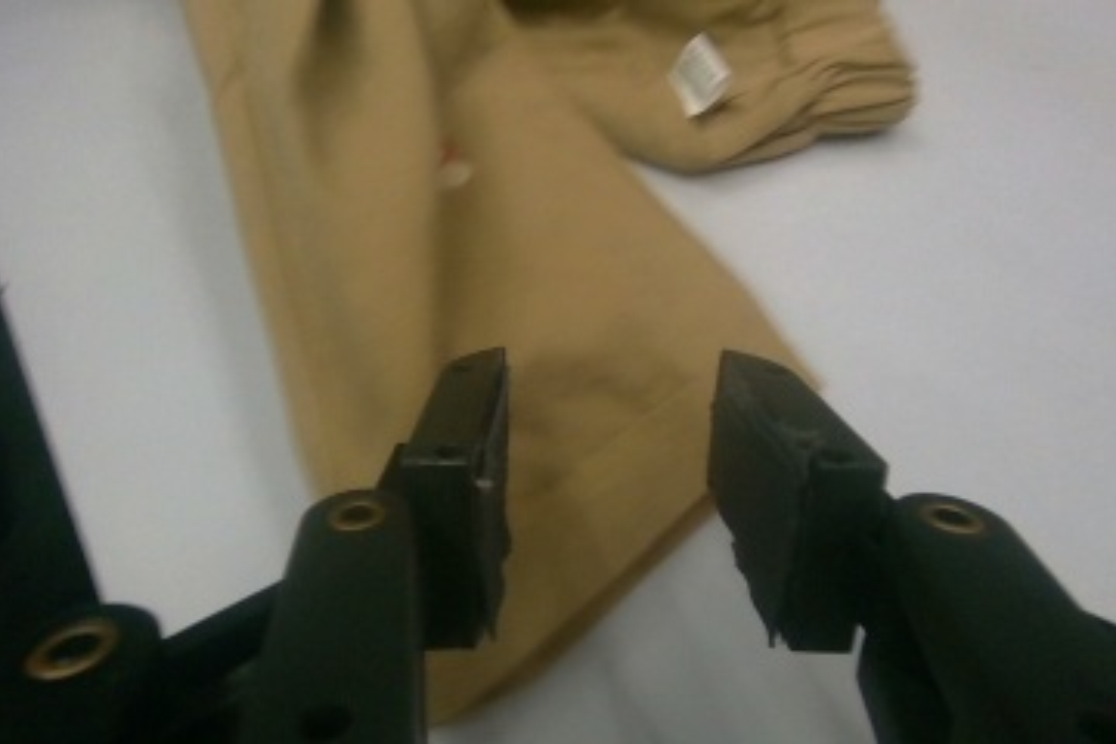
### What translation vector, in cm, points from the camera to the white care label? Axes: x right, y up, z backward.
4.9, 9.4, -21.5

